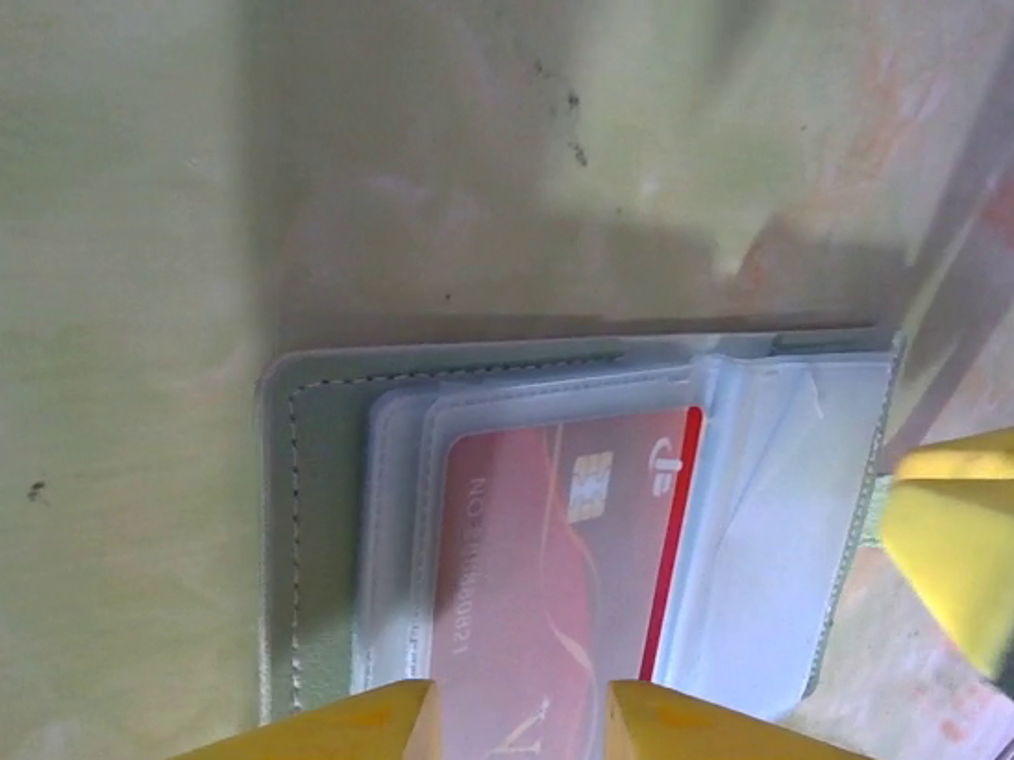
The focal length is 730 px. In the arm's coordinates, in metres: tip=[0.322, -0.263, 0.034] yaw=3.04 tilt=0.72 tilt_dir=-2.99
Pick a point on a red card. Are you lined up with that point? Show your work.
Red card: pixel (563, 513)
Spot straight below the gripper: (457, 621)
Gap right in the picture ~ 0.020 m
Gap up in the picture ~ 0.012 m
Picture right, in the arm's axes = (cos(yaw), sin(yaw)) = (cos(3.04), sin(3.04)) = (-0.995, 0.101)
Picture up, in the arm's axes = (-sin(yaw), cos(yaw)) = (-0.101, -0.995)
Move = gap right * picture right + gap up * picture up = 0.020 * (-0.995, 0.101) + 0.012 * (-0.101, -0.995) = (-0.021, -0.010) m
Target = tip + move = (0.322, -0.263) + (-0.021, -0.010) = (0.301, -0.273) m
Length of the move = sqrt((-0.021)**2 + (-0.010)**2) = 0.023 m
Lined up (within 0.02 m)? 0.023 >= 0.02, so no
